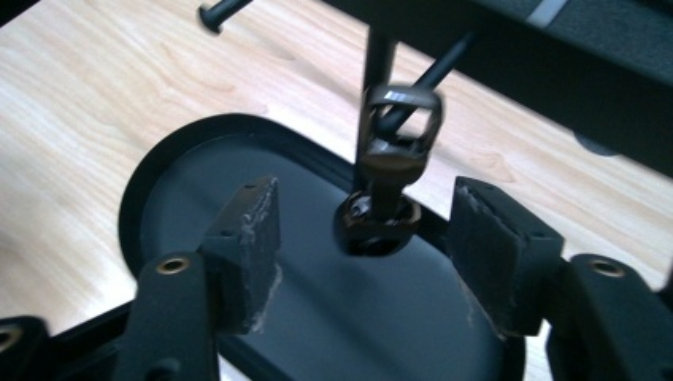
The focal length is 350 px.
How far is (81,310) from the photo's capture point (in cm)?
24.7

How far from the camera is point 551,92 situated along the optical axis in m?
0.09

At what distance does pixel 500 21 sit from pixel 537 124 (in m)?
0.26

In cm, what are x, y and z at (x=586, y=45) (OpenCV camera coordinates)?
(6.0, -3.5, 8.2)

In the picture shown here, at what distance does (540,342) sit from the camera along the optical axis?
0.782 feet

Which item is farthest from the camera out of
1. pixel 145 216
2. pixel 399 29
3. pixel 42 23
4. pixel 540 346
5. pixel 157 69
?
pixel 42 23

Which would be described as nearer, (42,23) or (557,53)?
(557,53)

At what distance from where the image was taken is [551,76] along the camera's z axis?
0.09m

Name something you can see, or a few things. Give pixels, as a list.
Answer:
- ring (397, 119)

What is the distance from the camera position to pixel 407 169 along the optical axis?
0.09 meters

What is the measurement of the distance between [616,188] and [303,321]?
0.904 feet

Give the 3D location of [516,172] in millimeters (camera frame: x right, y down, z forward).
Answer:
(152, -15, 289)

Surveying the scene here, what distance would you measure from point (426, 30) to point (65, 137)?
33.2 centimetres

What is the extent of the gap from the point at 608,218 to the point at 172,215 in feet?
1.14

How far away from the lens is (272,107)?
0.31m

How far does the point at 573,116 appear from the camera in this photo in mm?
93

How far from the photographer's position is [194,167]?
28.7 cm

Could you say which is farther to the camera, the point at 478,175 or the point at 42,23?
the point at 42,23
